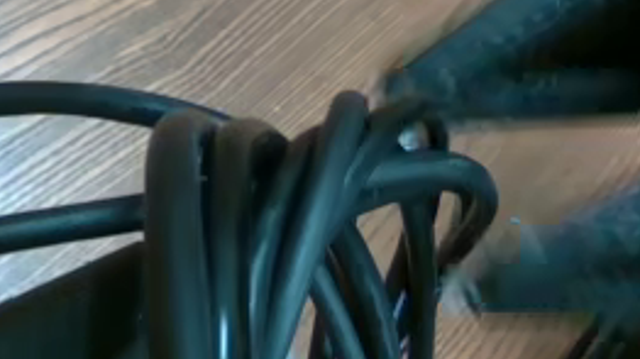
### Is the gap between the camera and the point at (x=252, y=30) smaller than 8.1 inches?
No.

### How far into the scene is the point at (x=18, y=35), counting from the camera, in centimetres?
37.8 centimetres.

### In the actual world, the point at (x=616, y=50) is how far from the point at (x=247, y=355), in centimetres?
11.7 centimetres.

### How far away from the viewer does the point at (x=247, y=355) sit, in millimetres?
78 millimetres.

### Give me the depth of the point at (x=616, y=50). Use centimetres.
16.3 centimetres.

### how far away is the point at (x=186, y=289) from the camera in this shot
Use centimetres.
7.5 centimetres.

